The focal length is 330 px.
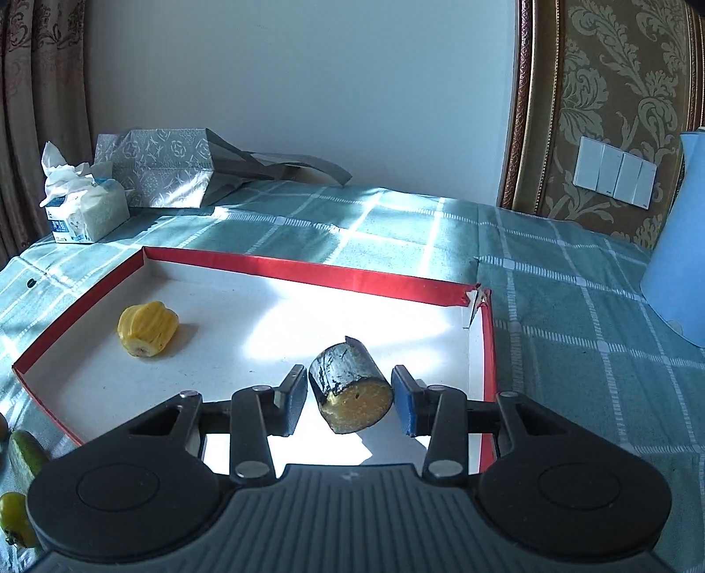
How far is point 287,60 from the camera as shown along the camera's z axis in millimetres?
547

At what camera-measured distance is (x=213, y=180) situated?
421 millimetres

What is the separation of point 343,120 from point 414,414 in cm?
62.8

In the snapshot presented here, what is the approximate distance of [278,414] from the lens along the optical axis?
0.302ft

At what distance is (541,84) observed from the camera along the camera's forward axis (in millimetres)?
372

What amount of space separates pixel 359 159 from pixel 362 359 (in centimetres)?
58.0

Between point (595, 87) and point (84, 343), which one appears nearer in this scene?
point (84, 343)

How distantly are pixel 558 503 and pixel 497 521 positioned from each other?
13 millimetres

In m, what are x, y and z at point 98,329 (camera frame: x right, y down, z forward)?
(-0.215, 0.030, 0.222)

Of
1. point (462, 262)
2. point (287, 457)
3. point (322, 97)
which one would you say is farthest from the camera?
point (322, 97)

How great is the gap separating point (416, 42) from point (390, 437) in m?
0.62

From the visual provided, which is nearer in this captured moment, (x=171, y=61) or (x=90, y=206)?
(x=90, y=206)

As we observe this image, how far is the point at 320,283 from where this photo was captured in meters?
0.25

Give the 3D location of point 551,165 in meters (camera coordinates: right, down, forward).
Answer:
(0.336, -0.213, 0.446)

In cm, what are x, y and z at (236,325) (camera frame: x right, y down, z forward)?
(-8.4, 2.4, 23.4)

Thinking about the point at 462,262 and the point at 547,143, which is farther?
the point at 547,143

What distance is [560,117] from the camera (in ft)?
1.30

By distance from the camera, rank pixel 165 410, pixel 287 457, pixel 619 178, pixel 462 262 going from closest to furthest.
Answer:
pixel 165 410 < pixel 287 457 < pixel 462 262 < pixel 619 178

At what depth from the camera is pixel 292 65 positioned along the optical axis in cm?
55.0

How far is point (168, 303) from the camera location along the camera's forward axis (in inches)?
9.95

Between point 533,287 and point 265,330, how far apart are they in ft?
0.82

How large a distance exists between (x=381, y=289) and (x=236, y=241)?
198mm

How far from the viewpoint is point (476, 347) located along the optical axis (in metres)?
0.20
